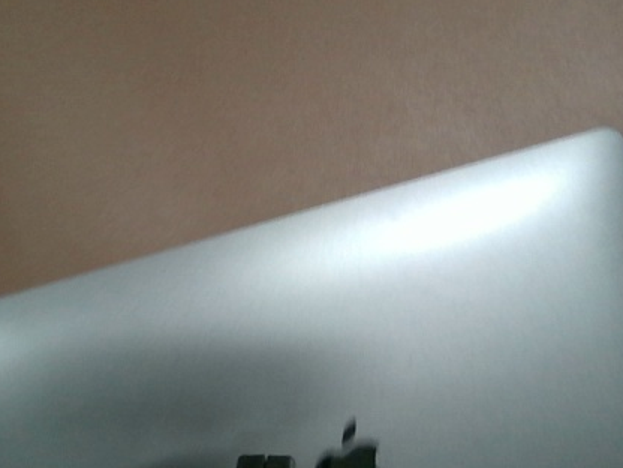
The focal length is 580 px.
Q1. For this image, is pixel (135, 399) less than 56 centimetres away from the camera?
A1. Yes.

Q2. What is the depth value of pixel (620, 422)?
A2. 23.9 centimetres.

Q3. Tell me the distance from the camera to pixel (324, 240).
A3. 23.7 centimetres.

Q4. Between pixel (551, 467) and pixel (324, 240), how far is it?
A4. 13.3 centimetres.

Q5. how far away is pixel (545, 236) from the camera in this shot
A5. 24.3 centimetres.

Q6. What's the distance from my viewpoint to pixel (456, 254)?
A6. 24.0 centimetres.

